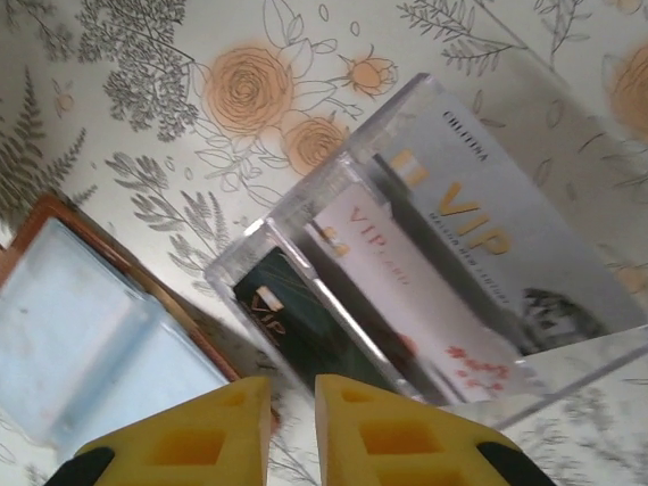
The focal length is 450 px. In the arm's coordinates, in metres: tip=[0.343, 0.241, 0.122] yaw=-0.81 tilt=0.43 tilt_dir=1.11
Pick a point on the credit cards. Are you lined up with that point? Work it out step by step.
Credit cards: at (421, 295)
Spot straight below the gripper: (320, 319)
Error right in the image ≈ 0.035 m
Error up in the image ≈ 0.011 m
Image right, in the arm's axes = (cos(yaw), sin(yaw)) = (cos(-0.81), sin(-0.81)) = (0.689, -0.724)
Image up, in the arm's axes = (-sin(yaw), cos(yaw)) = (0.724, 0.689)
Move = error right * image right + error up * image up = 0.035 * (0.689, -0.724) + 0.011 * (0.724, 0.689) = (0.032, -0.018) m
Target = tip + move = (0.343, 0.241) + (0.032, -0.018) = (0.375, 0.223) m
Distance to move = sqrt(0.032^2 + (-0.018)^2) = 0.037 m
Lined up (within 0.02 m)? 0.037 >= 0.02, so no
